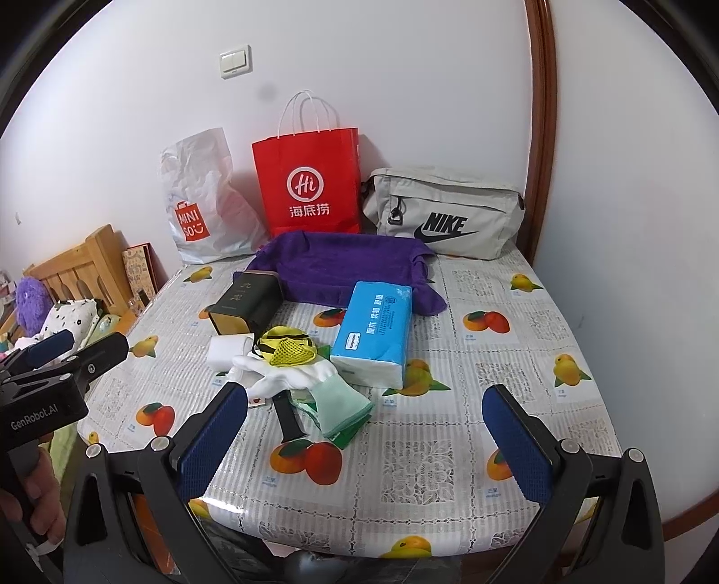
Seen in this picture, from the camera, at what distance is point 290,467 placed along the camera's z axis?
0.866ft

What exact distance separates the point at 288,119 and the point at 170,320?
559 mm

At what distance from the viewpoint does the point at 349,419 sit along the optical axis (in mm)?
287

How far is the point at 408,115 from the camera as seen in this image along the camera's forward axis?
1.869 feet

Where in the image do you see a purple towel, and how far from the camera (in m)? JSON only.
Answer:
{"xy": [346, 264], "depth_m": 0.583}

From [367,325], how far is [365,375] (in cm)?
6.5

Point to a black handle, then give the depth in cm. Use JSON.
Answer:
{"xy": [287, 418], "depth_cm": 30.9}

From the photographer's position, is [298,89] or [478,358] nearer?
[478,358]

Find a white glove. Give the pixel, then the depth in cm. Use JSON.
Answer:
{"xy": [287, 375], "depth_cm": 29.9}

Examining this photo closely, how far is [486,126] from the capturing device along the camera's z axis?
56.7 centimetres

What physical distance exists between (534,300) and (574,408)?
247 mm

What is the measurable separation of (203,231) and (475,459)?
676 millimetres

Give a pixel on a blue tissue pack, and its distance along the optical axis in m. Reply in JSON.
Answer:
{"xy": [375, 332], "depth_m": 0.346}

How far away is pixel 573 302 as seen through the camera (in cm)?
55.0

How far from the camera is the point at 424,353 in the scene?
39.2 cm

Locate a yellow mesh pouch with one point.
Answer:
[287, 350]

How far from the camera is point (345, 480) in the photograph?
0.831 feet

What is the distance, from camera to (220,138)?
1.540 feet

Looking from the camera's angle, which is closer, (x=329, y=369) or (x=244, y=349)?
(x=329, y=369)

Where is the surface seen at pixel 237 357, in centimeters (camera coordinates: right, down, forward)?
(-16.8, 6.8, 33.0)

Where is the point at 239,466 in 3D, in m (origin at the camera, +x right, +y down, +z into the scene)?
(-0.148, 0.189, 0.260)

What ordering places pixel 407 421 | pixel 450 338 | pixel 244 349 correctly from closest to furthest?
1. pixel 407 421
2. pixel 244 349
3. pixel 450 338
